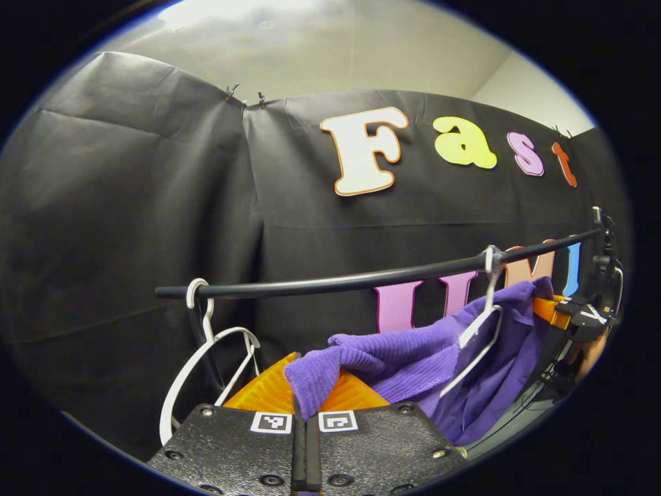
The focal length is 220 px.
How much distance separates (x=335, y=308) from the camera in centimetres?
55.6

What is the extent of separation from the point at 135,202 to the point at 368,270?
54.5 cm

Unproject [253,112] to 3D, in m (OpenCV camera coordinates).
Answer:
(-0.274, -0.596, 0.659)

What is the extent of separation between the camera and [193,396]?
268mm

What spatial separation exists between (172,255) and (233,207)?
0.728 feet

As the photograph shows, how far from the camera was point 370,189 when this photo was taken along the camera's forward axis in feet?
1.88

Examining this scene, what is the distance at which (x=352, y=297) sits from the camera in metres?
0.56

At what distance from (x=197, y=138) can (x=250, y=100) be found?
50.0 centimetres

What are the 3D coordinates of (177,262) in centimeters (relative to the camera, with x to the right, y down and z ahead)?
(-26.3, 2.7, 31.5)

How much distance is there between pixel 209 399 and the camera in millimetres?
306

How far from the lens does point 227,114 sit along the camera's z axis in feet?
1.65

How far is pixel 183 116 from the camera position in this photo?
33.8 cm

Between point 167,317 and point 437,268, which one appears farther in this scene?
point 167,317

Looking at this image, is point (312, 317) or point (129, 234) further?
point (312, 317)

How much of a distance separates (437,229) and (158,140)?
0.69m

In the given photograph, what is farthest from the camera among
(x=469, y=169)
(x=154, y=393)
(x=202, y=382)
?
(x=469, y=169)

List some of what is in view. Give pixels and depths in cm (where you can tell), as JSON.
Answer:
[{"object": "plain ceiling", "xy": [311, 48]}, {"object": "rail", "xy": [345, 281], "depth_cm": 20.4}]

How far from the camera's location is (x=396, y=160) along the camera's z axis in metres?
0.56
